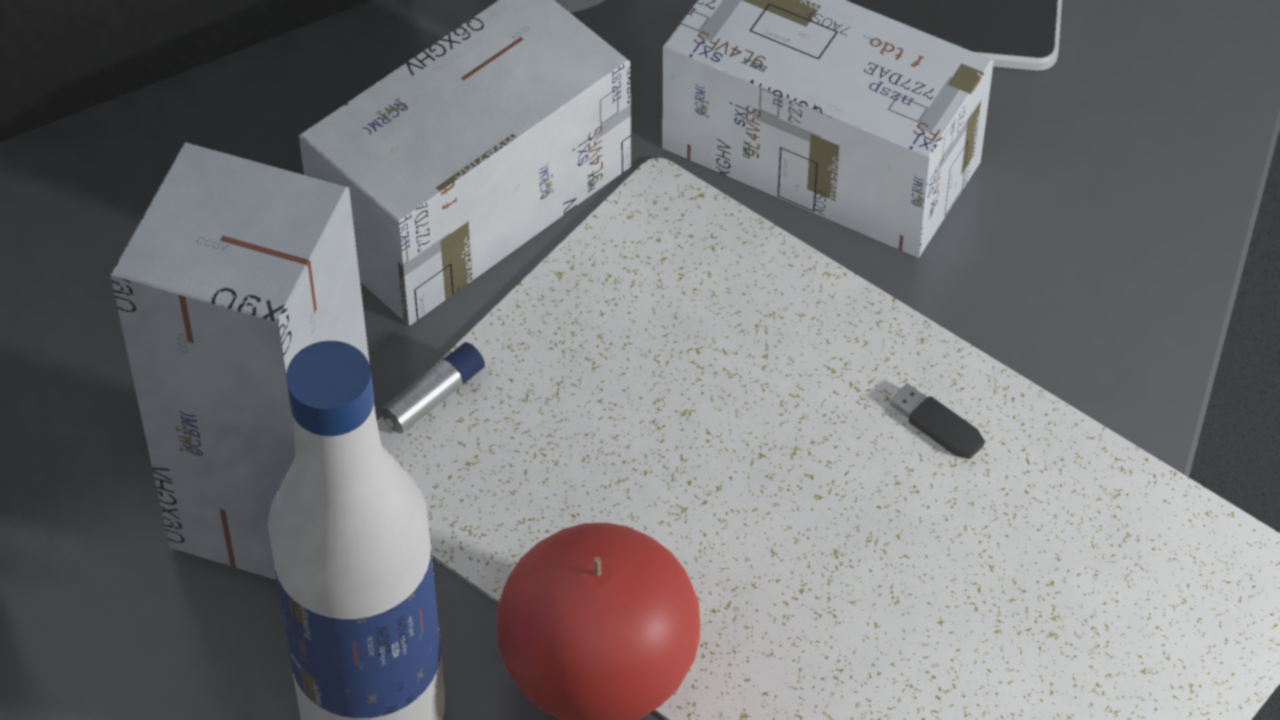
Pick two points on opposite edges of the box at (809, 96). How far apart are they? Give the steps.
Physical span ≈ 15.4 cm
Endpoints: (670, 37), (976, 167)
Span in the image = √((976 - 670)² + (167 - 37)²) = 332 px
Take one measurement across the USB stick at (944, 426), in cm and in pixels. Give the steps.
Physical span ≈ 4.5 cm
Endpoints: (897, 392), (978, 451)
Span in the image = √((978 - 897)² + (451 - 392)²) = 100 px
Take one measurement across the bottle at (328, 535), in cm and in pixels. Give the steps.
Physical span ≈ 5.8 cm
Endpoints: (270, 541), (427, 525)
Span in the image = √((427 - 270)² + (541 - 525)²) = 158 px
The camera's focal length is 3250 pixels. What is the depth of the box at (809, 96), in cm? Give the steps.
Distance = focal length · physical span / span in the image = 3250 · 15.4 / 332 = 150.8 cm
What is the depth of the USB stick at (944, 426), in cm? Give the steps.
Distance = focal length · physical span / span in the image = 3250 · 4.5 / 100 = 146.2 cm
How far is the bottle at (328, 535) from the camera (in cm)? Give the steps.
Distance = focal length · physical span / span in the image = 3250 · 5.8 / 158 = 119.3 cm
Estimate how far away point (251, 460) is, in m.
1.300
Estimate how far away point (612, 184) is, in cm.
150.1
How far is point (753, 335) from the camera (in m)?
1.447
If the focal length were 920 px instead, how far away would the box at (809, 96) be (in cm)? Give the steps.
Distance = focal length · physical span / span in the image = 920 · 15.4 / 332 = 42.7 cm
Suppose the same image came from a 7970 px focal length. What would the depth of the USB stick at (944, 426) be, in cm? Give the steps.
Distance = focal length · physical span / span in the image = 7970 · 4.5 / 100 = 358.6 cm
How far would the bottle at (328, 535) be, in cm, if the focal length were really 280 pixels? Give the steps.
Distance = focal length · physical span / span in the image = 280 · 5.8 / 158 = 10.3 cm
